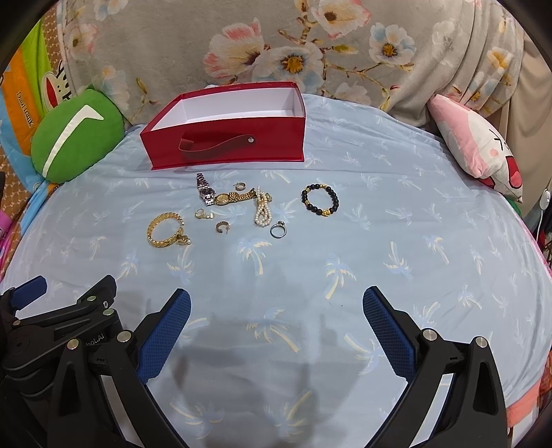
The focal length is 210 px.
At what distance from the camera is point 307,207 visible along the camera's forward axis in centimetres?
30.2

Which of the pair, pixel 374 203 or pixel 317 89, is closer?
pixel 374 203

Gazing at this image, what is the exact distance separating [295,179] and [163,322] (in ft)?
1.021

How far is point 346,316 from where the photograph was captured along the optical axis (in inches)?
7.74

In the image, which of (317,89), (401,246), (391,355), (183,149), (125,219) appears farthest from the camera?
(317,89)

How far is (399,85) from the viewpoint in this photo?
488 mm

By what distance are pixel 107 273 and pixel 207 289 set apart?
157 mm

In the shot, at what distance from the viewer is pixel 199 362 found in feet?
0.537

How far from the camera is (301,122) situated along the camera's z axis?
0.328 meters

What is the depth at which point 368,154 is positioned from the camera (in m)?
0.430

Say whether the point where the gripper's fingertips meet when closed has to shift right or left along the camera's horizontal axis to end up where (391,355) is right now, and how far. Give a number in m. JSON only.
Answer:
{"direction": "right", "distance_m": 0.048}

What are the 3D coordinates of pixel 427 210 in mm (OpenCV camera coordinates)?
(264, -38, 309)

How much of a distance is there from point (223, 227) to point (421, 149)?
0.573 metres

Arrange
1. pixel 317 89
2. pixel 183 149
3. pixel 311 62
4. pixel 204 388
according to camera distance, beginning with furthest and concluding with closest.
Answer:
pixel 317 89 → pixel 311 62 → pixel 183 149 → pixel 204 388

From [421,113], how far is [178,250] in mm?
823

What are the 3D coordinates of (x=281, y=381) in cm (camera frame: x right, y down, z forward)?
(0.3, 13.2, 15.6)

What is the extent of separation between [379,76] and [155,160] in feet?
2.234

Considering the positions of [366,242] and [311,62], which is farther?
[311,62]

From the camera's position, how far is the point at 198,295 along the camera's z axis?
0.697ft

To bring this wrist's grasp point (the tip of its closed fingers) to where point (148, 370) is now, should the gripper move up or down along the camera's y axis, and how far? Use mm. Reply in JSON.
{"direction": "down", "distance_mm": 17}

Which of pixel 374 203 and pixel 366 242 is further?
pixel 374 203

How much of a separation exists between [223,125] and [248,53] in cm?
33.7

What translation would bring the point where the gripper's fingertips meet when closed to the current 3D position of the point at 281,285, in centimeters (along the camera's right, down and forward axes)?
(0.4, 2.0, 9.4)

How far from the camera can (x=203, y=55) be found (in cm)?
42.5

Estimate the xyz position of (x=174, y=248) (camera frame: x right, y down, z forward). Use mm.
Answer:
(-133, 22, 253)

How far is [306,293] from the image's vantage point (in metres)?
0.216

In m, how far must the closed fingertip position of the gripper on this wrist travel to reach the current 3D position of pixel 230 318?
0.096
